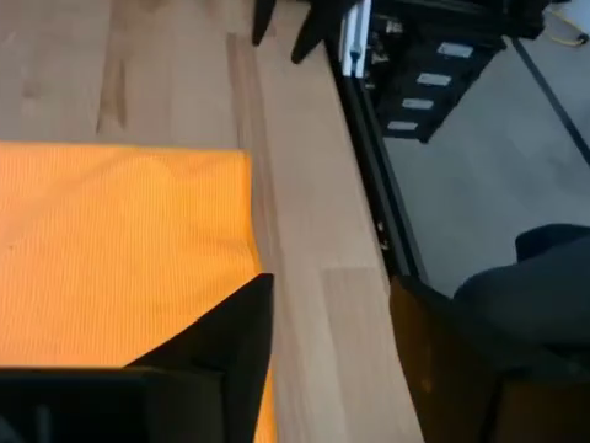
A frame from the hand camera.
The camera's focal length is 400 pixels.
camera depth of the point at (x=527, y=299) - 61.9 centimetres
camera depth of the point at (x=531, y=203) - 146.0 centimetres
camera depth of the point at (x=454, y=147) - 151.7 centimetres
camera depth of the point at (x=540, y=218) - 143.2 centimetres
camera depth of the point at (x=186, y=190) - 24.7 centimetres
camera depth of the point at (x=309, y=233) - 27.2 centimetres
